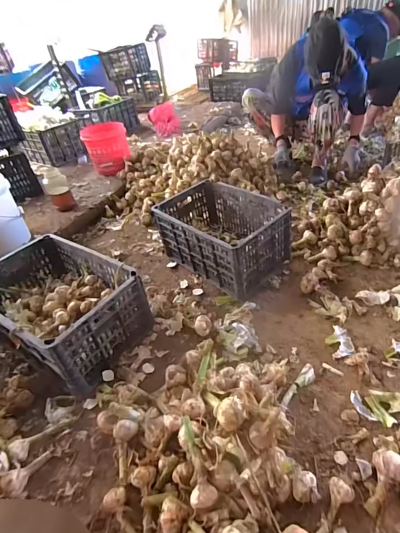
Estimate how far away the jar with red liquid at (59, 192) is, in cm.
139.6
